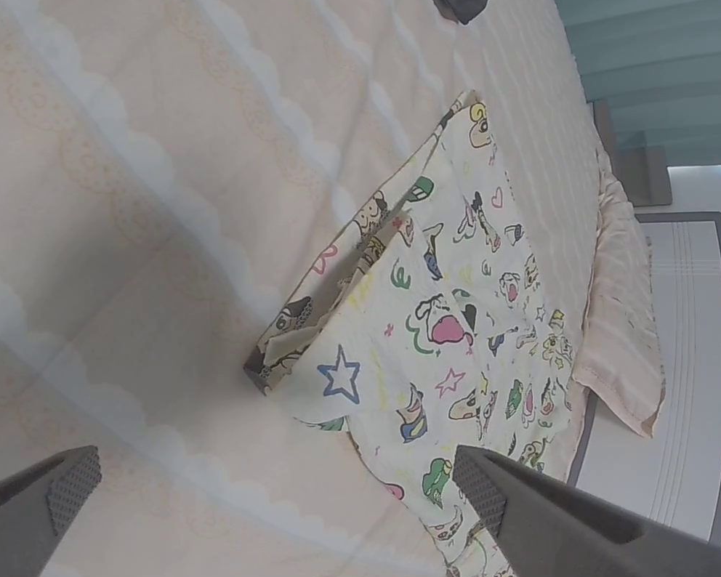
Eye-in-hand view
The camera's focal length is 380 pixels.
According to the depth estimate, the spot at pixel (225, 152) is 150 mm from the camera.
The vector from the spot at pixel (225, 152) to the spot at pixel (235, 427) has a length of 124 mm.
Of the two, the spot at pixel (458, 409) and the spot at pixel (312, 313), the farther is the spot at pixel (458, 409).
